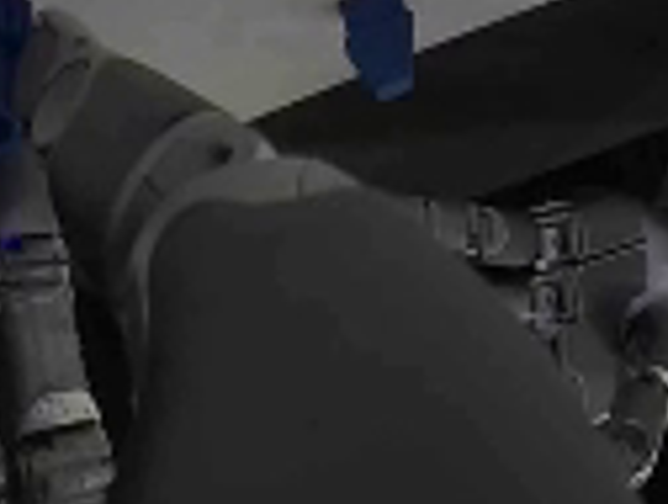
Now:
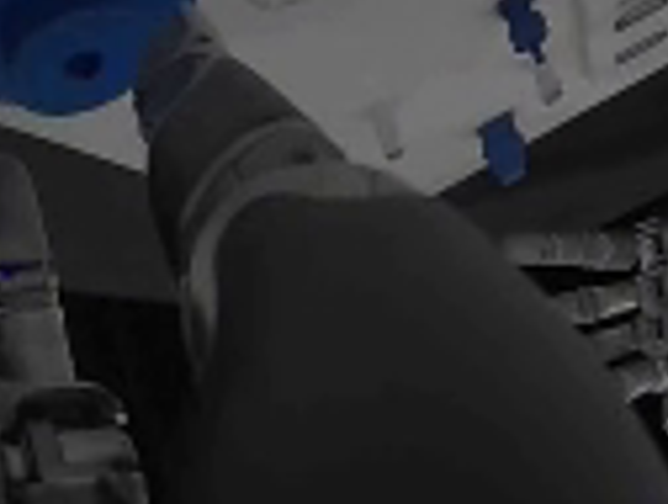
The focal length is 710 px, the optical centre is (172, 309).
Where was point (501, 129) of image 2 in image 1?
[378, 2]
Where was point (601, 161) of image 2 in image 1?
[471, 120]
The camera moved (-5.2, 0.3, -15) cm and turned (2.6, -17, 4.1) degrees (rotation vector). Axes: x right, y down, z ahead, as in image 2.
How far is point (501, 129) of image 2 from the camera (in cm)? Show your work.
Same point in image 1: (378, 2)
Lens distortion: too large to triangulate
Depth by eye ≈ 31.6 cm
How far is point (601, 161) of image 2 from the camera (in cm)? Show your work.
Same point in image 1: (471, 120)
Lens distortion: too large to triangulate
Depth by eye ≈ 45.7 cm
